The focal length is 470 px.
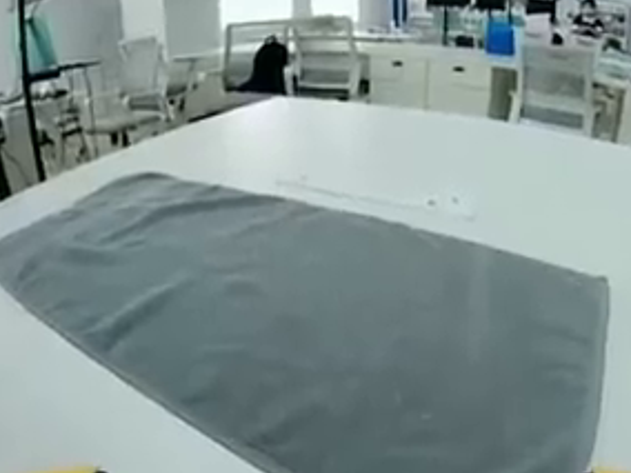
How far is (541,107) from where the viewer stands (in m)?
2.534

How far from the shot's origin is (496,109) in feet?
9.170

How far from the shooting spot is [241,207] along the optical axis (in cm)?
62.7

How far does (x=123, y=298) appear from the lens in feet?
1.446

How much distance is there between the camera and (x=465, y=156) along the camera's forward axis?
807mm

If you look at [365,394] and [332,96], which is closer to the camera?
[365,394]

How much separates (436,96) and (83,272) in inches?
111.88

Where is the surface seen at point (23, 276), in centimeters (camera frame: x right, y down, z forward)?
(-35.5, 4.2, 48.9)

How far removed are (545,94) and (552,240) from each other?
2439mm

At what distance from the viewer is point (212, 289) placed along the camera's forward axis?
448mm

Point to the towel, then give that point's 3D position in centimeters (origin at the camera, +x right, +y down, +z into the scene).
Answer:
[318,351], at (0.2, 9.1, 36.2)

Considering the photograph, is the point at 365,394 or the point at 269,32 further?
the point at 269,32

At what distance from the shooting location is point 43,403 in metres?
0.311

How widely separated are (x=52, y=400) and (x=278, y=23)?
344.9 cm

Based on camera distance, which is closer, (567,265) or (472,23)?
(567,265)

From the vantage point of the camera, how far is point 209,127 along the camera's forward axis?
1.098 m

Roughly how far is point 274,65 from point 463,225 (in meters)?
2.856

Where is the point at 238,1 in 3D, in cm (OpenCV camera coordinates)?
(-101.5, -310.7, 557.2)
